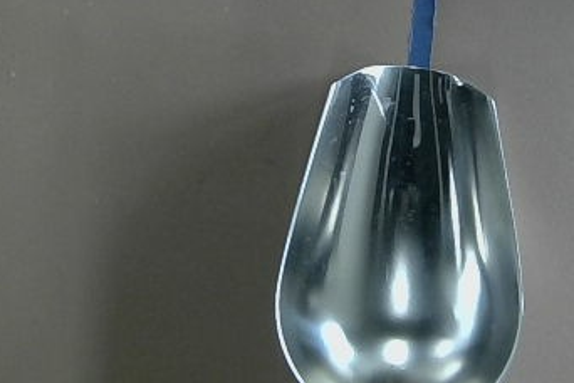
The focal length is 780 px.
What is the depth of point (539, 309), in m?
0.345
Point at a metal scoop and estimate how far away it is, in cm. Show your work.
Location: (398, 281)
Edge pixels: (277, 285), (519, 285)
Apparent span = 519 − 277 = 242 px
Actual span ≈ 9.8 cm
Depth = focal length × actual span / apparent span = 780 × 9.8 / 242 = 31.6 cm
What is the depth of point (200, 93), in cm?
35.4
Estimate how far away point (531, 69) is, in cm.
34.7
